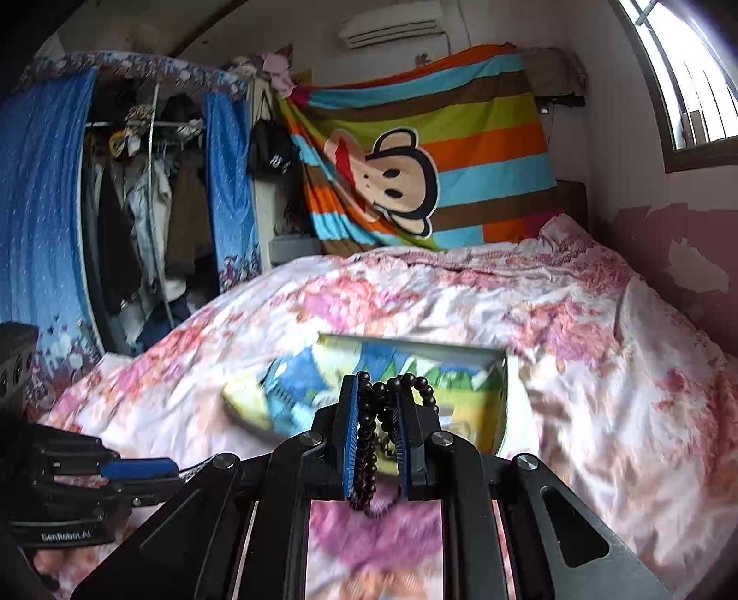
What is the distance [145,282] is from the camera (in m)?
1.052

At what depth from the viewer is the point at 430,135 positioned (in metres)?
1.388

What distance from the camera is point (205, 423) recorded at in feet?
1.098

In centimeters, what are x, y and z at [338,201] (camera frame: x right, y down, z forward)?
(-17.3, -60.0, 145.4)

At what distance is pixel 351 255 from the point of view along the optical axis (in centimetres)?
138.5

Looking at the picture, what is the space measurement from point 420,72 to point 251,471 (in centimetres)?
196.6

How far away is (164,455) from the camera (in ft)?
0.898

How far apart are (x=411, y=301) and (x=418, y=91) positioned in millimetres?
1401

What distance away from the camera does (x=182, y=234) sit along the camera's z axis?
1010mm

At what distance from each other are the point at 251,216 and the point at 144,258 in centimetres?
59.5

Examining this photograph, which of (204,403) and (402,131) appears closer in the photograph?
(204,403)

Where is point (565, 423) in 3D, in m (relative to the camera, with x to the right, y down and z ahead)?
(0.232, 0.133, 0.260)

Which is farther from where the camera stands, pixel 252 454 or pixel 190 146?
pixel 190 146

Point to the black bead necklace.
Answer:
(369, 443)

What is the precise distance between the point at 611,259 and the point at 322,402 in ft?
3.927

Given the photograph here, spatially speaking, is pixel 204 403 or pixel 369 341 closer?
pixel 204 403

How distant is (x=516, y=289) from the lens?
2.774 ft

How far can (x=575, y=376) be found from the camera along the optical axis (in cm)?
39.4
